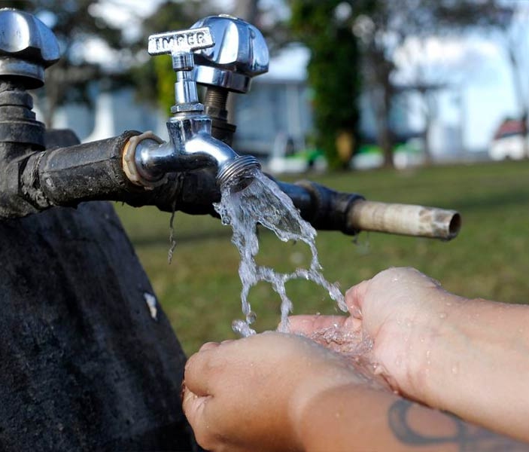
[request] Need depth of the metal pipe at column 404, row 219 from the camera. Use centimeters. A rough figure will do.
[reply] Roughly 98 centimeters.
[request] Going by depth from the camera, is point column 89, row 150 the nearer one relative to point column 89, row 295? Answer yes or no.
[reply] Yes
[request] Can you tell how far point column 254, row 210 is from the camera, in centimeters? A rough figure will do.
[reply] It's roughly 85 centimeters from the lens.
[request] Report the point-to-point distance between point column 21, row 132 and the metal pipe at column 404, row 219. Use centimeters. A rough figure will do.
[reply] Approximately 29 centimeters.
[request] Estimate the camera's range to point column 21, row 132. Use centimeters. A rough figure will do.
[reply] Point column 21, row 132 sits about 88 centimeters away.
